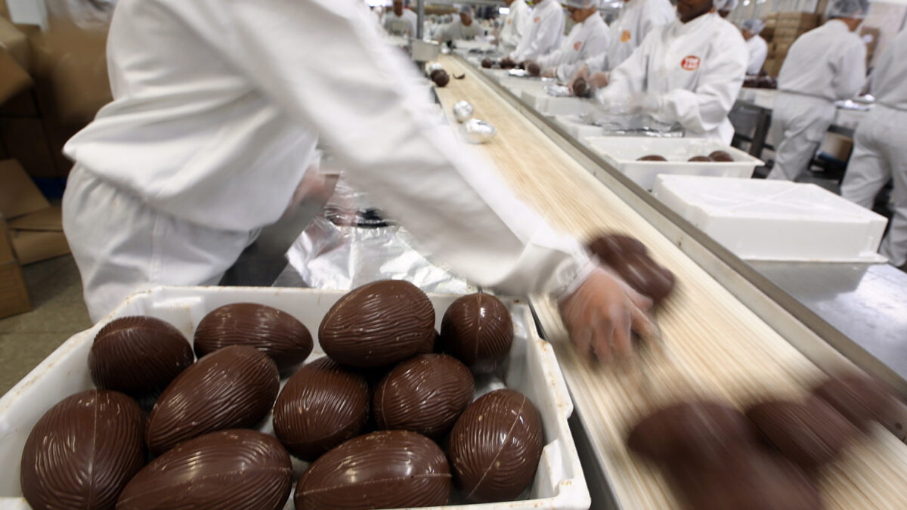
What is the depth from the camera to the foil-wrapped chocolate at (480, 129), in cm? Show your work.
Opposite edges: (460, 130), (496, 130)
True size across the view ≈ 13.3 cm
Size in pixels = 496 - 460 = 36 px
Focal length ≈ 480 px
Depth = focal length × true size / size in pixels = 480 × 13.3 / 36 = 177.3 cm
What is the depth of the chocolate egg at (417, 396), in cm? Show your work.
Opposite edges: (373, 396), (473, 396)
True size across the view ≈ 12.5 cm
Size in pixels = 473 - 373 = 100 px
Depth = focal length × true size / size in pixels = 480 × 12.5 / 100 = 60.0 cm
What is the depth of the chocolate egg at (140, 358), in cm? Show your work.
Opposite edges: (88, 358), (194, 358)
True size across the view ≈ 13.6 cm
Size in pixels = 194 - 88 = 106 px
Depth = focal length × true size / size in pixels = 480 × 13.6 / 106 = 61.6 cm
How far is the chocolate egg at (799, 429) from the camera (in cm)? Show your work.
Opposite edges: (752, 404), (833, 459)
True size across the view ≈ 10.4 cm
Size in pixels = √((833 - 752)² + (459 - 404)²) = 98 px
Depth = focal length × true size / size in pixels = 480 × 10.4 / 98 = 50.9 cm
